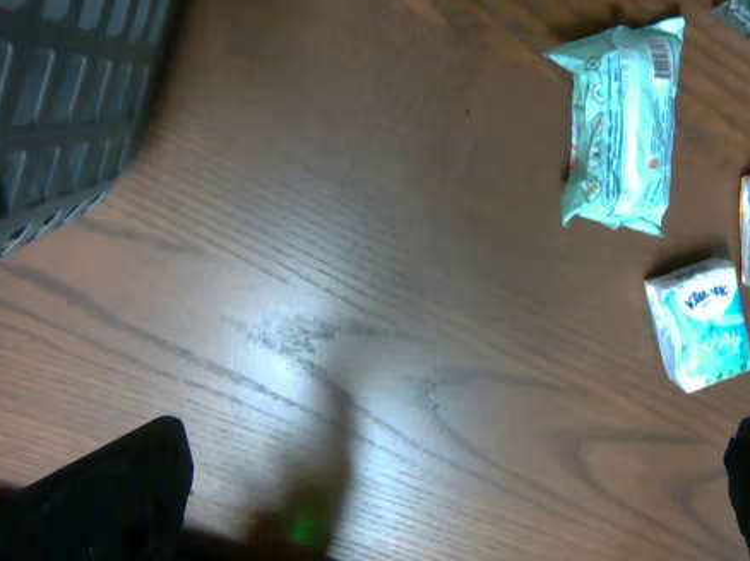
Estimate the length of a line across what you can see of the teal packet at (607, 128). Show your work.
True size ≈ 10.8 cm
Opposite edges: (599, 221), (617, 27)
Size in pixels = √((617 - 599)² + (221 - 27)²) = 195 px
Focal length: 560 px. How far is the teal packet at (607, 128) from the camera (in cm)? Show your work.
Depth = focal length · true size / size in pixels = 560 · 10.8 / 195 = 31.0 cm
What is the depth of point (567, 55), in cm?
31.7
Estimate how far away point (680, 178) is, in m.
0.35
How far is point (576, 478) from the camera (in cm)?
39.6
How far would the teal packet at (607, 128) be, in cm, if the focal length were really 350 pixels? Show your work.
Depth = focal length · true size / size in pixels = 350 · 10.8 / 195 = 19.4 cm
